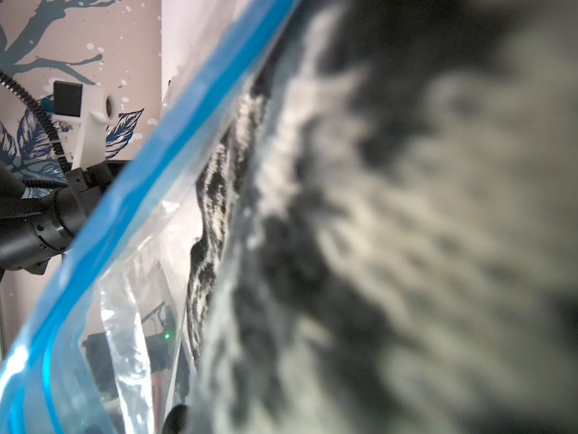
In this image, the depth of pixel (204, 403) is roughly 6.6 cm.
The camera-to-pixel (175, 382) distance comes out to 33.3 cm.
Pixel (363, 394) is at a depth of 4.8 cm.
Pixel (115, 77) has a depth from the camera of 57.1 cm.
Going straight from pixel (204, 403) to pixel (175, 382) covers 34.6 cm.
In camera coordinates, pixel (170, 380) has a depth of 33.9 cm.
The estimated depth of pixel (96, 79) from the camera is 55.0 cm.
